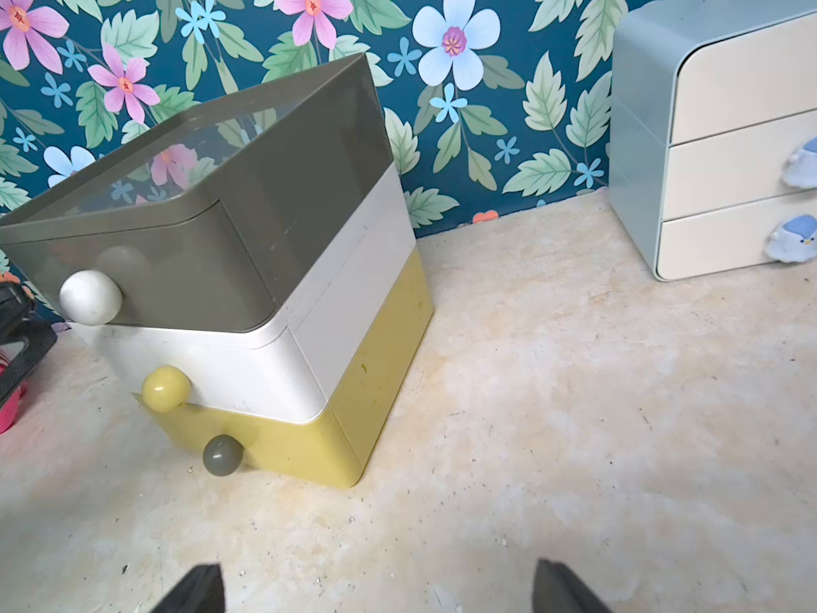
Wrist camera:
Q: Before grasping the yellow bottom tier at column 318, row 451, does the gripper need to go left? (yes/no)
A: yes
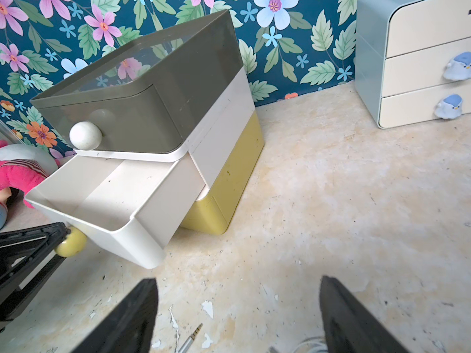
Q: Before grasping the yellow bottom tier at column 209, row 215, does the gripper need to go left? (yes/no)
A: yes
